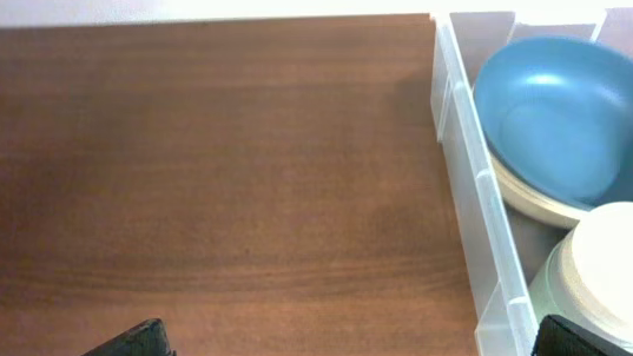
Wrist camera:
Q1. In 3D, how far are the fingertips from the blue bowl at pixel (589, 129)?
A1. 40.1 centimetres

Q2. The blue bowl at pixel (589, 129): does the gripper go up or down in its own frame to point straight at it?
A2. down

